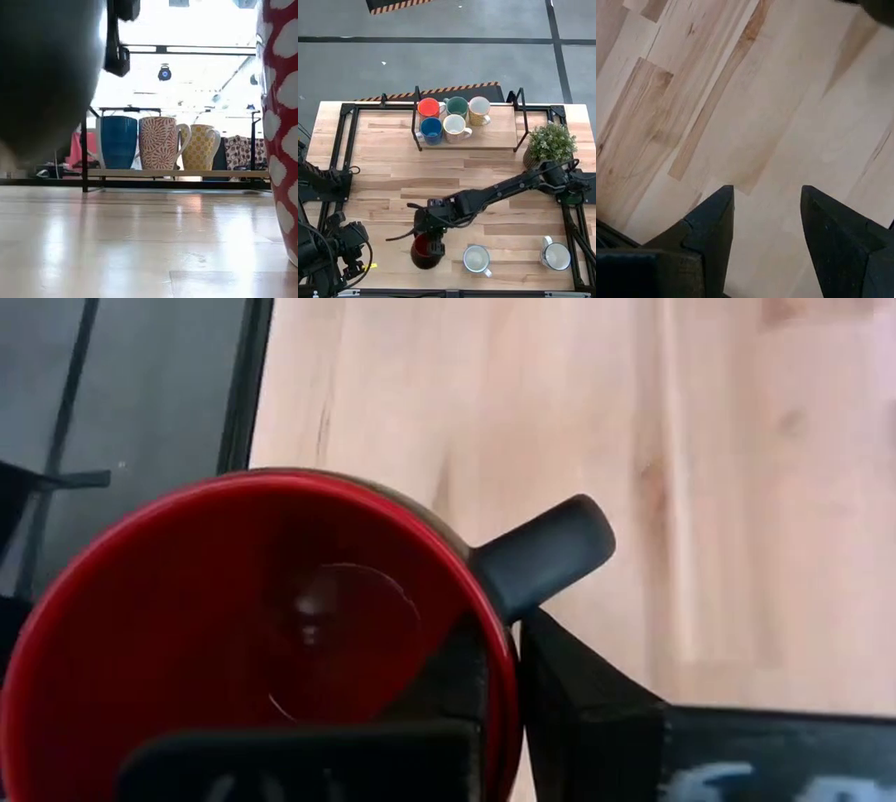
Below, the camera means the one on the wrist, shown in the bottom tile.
depth of the handle at (546, 552)
Measure in centimeters. A rough figure will do. Tell me briefly. Roughly 10 centimeters.
What's the camera's distance to point (97, 621) (centimeters)? A rough figure will do. Answer in a sentence. It's 10 centimeters away.
So how far away from us is point (309, 662) in this picture (centimeters)? A rough figure will do. Answer in a sentence. Point (309, 662) sits about 14 centimeters away.
How far from the camera would you say point (302, 451) is (centimeters)? A rough figure will do. Answer in a sentence. I'd say 26 centimeters.
